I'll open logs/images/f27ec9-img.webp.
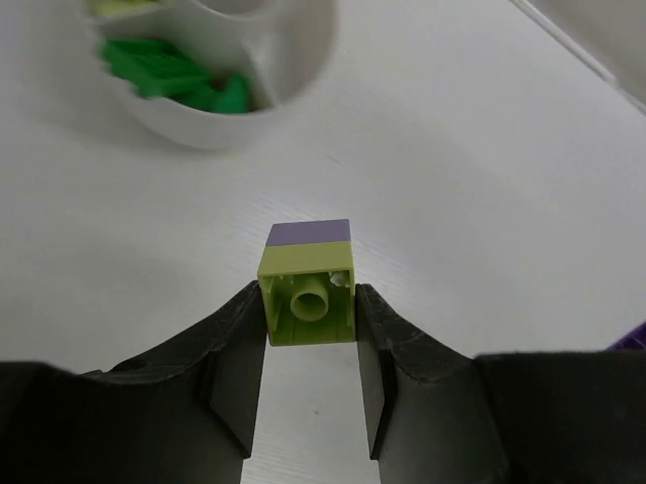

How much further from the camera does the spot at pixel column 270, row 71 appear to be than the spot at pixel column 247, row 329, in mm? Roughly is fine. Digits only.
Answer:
215
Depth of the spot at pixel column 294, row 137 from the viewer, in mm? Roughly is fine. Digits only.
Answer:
335
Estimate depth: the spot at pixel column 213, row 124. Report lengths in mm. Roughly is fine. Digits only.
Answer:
228
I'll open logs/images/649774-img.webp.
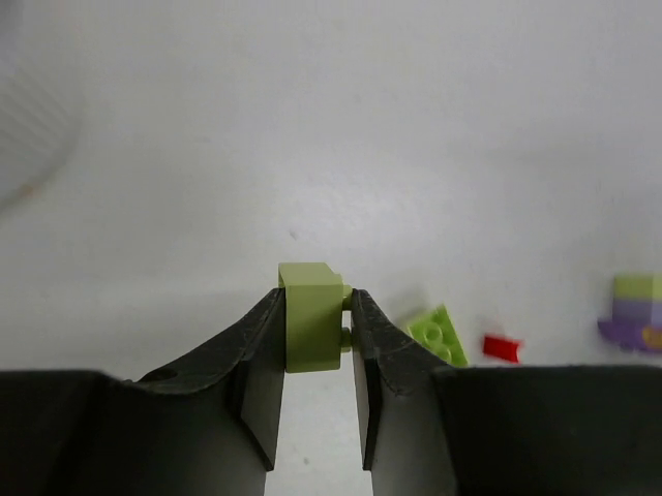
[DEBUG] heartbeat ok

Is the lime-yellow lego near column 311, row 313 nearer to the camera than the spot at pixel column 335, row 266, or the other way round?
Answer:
lime-yellow lego near column 311, row 313
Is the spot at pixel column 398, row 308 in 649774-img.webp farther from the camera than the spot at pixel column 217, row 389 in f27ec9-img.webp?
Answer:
Yep.
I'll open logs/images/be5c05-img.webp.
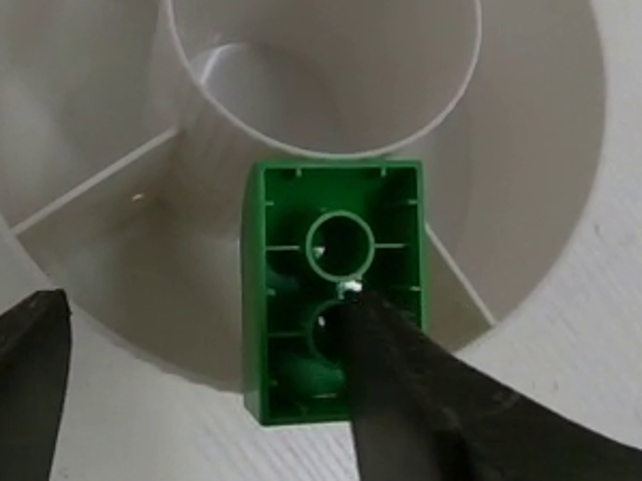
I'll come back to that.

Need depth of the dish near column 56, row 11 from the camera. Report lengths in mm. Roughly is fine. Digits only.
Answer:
255
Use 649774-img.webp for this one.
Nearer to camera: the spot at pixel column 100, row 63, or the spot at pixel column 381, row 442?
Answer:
spot at pixel column 381, row 442
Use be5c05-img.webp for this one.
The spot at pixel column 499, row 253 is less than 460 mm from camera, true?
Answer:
Yep.
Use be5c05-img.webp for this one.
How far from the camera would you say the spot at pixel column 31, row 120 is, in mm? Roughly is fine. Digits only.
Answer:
255
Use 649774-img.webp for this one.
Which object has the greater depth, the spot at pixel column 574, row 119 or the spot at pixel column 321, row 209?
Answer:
spot at pixel column 574, row 119
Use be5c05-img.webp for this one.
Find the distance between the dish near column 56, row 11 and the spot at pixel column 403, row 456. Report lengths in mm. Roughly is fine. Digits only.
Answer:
205
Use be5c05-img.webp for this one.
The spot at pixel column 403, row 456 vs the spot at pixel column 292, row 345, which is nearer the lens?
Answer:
spot at pixel column 403, row 456
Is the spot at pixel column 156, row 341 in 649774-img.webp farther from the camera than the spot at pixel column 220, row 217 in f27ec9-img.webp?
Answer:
Nope.
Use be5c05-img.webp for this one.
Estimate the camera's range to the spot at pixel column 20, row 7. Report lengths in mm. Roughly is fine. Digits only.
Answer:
214
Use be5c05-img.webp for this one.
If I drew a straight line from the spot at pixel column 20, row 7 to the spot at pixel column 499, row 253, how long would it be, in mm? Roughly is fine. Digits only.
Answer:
140
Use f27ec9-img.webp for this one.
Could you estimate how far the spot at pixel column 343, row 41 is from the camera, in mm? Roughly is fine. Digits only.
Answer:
358
